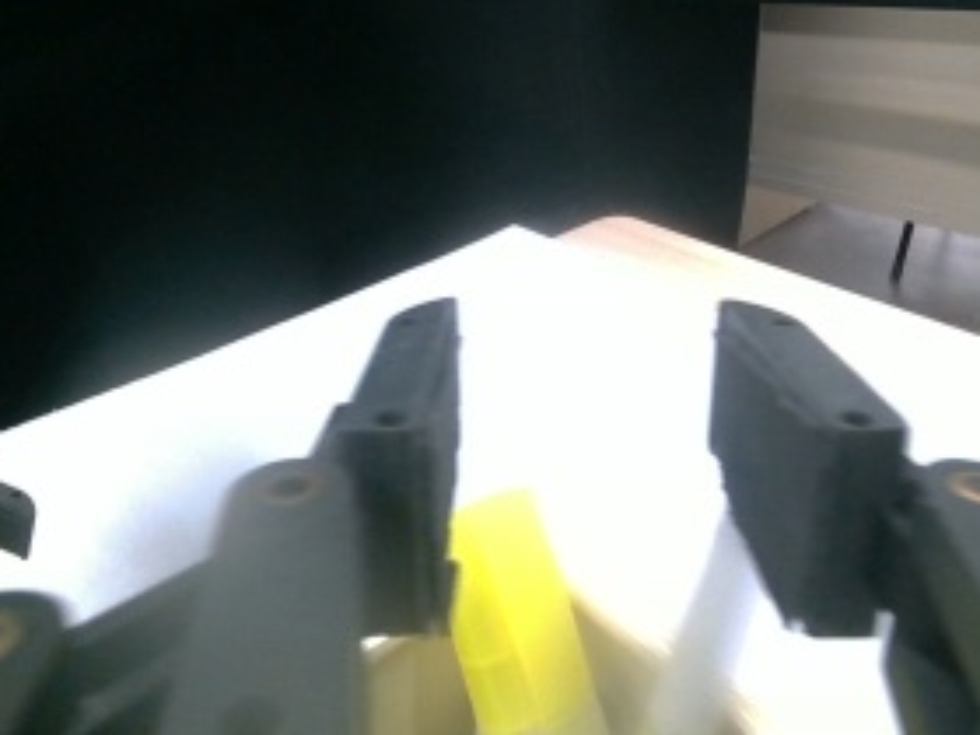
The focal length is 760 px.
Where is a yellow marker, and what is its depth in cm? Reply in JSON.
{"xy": [523, 666], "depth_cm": 13.3}
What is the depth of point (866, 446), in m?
0.067
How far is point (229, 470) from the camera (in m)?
0.370
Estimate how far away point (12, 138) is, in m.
0.659
